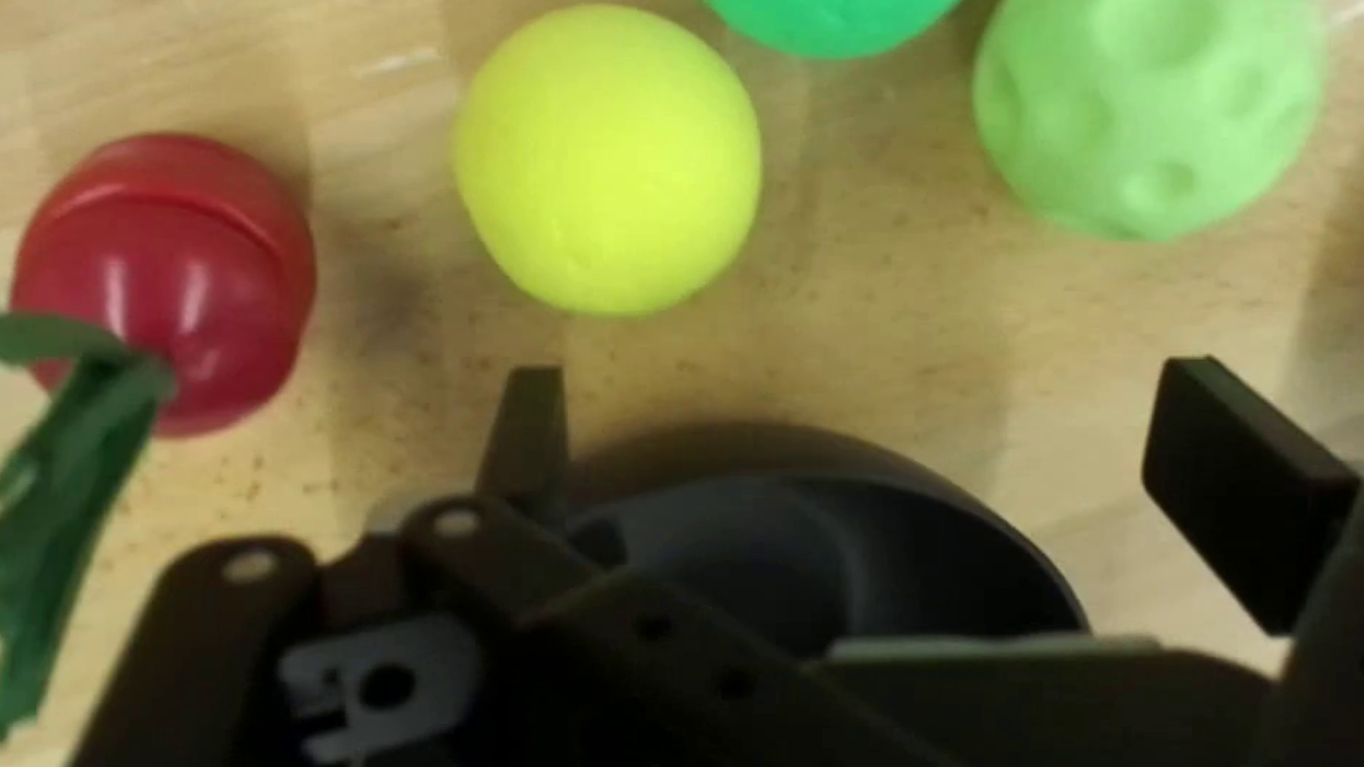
the yellow ball at (607, 127) grip opening	6 centimeters.
